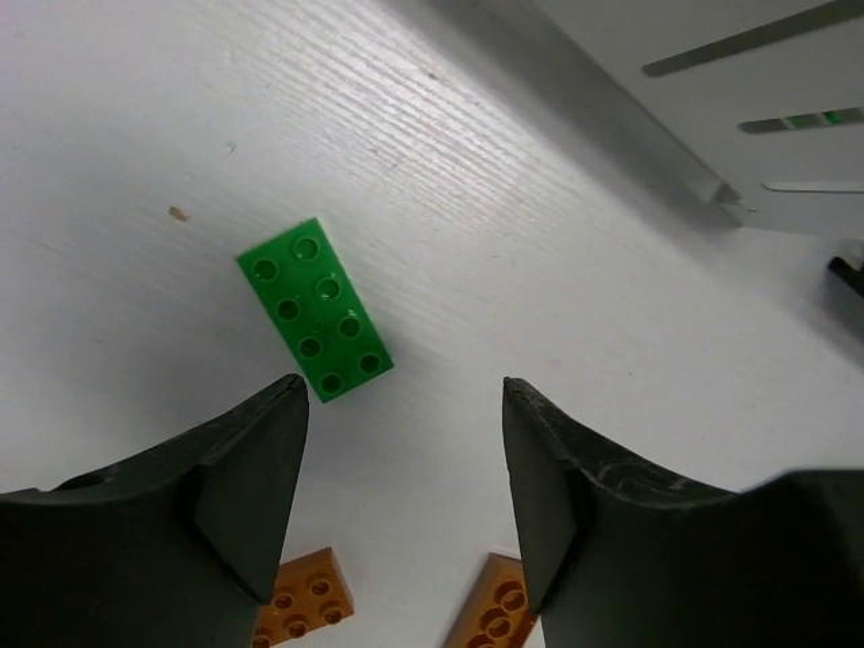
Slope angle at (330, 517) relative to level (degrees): 0°
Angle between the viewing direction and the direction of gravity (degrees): 20°
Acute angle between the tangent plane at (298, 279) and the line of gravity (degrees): 87°
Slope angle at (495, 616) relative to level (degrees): 3°
